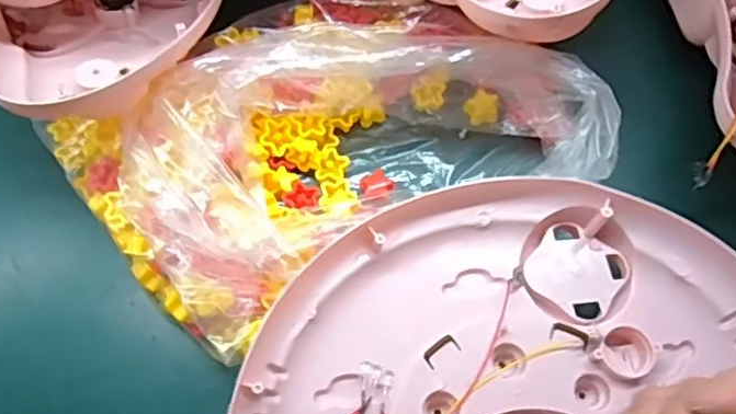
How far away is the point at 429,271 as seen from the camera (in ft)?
1.342

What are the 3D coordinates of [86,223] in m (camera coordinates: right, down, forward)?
(-0.200, 0.012, 0.445)

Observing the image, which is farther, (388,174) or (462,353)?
(388,174)

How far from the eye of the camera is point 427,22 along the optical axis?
471mm

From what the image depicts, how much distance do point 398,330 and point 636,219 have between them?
0.539ft

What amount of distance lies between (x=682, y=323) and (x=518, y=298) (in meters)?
0.101

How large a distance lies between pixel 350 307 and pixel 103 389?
17.3cm

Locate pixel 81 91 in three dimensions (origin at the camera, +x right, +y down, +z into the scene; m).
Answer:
(-0.188, -0.076, 0.415)

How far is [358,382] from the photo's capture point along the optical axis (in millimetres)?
383

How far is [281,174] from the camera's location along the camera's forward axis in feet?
1.501

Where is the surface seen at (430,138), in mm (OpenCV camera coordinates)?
(47, -52, 496)

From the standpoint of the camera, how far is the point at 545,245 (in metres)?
0.425

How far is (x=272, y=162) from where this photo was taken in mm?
461

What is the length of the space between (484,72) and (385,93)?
73 mm

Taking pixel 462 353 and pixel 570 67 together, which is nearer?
pixel 462 353

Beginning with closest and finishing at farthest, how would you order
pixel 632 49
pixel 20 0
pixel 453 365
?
pixel 453 365
pixel 20 0
pixel 632 49

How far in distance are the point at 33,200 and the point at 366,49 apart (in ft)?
0.855

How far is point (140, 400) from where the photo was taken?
40.6 centimetres

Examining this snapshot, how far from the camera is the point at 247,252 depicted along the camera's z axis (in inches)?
15.21

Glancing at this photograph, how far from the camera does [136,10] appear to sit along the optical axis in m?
0.470

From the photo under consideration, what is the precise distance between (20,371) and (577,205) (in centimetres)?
37.9

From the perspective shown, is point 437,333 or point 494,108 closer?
point 437,333

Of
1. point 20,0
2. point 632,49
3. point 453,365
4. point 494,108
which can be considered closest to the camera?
point 453,365
